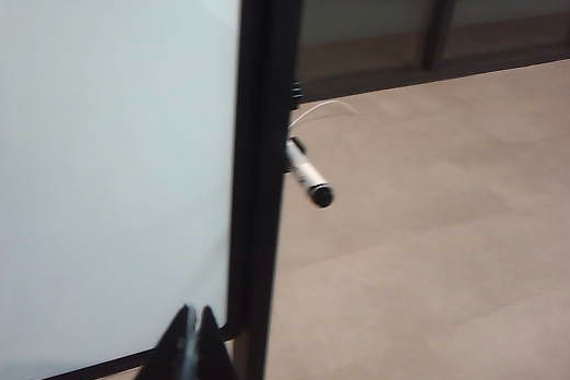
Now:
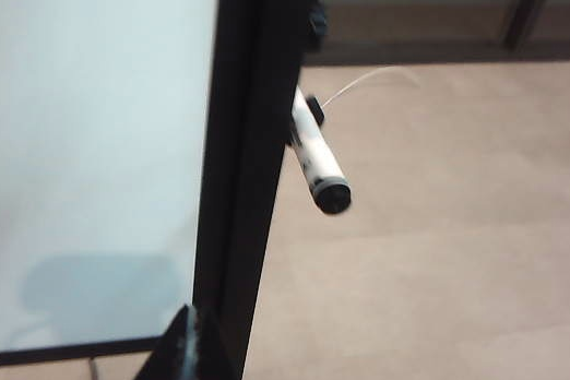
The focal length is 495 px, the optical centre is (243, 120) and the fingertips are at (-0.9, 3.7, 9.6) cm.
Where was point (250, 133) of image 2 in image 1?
[261, 167]
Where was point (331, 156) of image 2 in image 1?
[317, 171]
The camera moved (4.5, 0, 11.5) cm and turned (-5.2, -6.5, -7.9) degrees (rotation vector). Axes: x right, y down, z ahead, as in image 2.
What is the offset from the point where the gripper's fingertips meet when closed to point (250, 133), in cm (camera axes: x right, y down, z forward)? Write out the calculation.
Match in image 1: (261, 167)
Lens distortion: small
Corrected for the turn = (261, 167) rotated by (5.2, 6.5, 7.9) degrees = (314, 128)
Parallax in x = 314 − 250 = 64 px
Pixels from centre = 314 − 243 = 71 px
Depth = (focal length × move right − pixels from centre × move ahead) ÷ parallax = (495 × 4.5 − 71 × 11.5) ÷ 64 = (2227.5 − 816.5) ÷ 64 = 1411 ÷ 64 = 22.0 cm
Right of the camera = (x − centre x) × depth ÷ focal length = (250 − 243) × 22.0 ÷ 495 = 0.3 cm
Down from the camera = (y − centre y) × depth ÷ focal length = (133 − 120) × 22.0 ÷ 495 = 0.6 cm
From the fingertips = (right, down, depth) − fingertips = (0.3, 0.6, 22.0) − (-0.9, 3.7, 9.6) = (1.2, -3.1, 12.4) cm
Between the fingers? no
